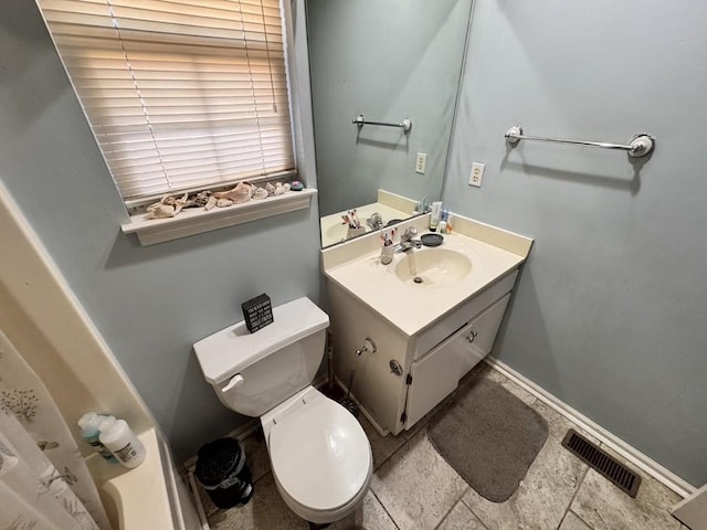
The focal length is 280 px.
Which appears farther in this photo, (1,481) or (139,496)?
(139,496)

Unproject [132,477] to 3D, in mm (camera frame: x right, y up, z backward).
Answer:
(-674, -647, -862)

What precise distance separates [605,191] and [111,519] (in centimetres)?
200

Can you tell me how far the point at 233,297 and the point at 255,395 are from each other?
38 cm

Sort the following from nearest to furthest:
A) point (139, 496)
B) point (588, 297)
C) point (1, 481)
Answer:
1. point (1, 481)
2. point (139, 496)
3. point (588, 297)

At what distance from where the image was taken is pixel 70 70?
2.15 ft

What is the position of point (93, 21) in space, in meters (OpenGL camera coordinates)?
(-0.60, 0.56, -0.65)

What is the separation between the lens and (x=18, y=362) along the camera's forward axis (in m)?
0.55

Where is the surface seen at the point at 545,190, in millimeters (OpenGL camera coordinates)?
(845, 329, -1248)

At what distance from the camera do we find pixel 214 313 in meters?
1.04

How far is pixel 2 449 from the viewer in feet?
1.54

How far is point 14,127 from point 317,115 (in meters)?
0.79

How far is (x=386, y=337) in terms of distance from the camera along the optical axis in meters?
1.10

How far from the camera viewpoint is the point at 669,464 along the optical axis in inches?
48.4

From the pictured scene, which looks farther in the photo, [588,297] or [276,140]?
[588,297]

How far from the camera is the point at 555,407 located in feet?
5.02

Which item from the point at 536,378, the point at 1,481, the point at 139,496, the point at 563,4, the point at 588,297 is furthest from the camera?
the point at 536,378

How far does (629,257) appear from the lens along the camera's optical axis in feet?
3.62

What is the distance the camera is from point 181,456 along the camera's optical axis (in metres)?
1.22

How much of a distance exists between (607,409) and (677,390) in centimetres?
31

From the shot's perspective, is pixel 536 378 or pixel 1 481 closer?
pixel 1 481

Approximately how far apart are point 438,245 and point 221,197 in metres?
1.08

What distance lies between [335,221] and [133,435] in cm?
104
